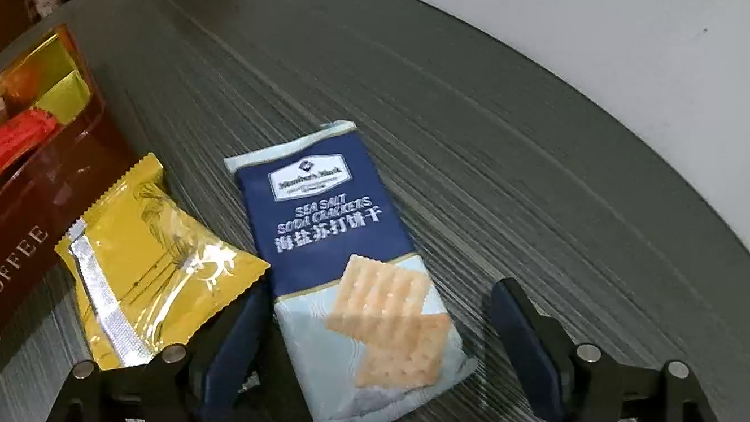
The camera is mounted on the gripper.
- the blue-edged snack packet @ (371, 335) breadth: 5 centimetres
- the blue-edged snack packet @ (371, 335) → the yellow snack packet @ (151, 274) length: 8 centimetres
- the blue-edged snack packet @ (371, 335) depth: 10 centimetres
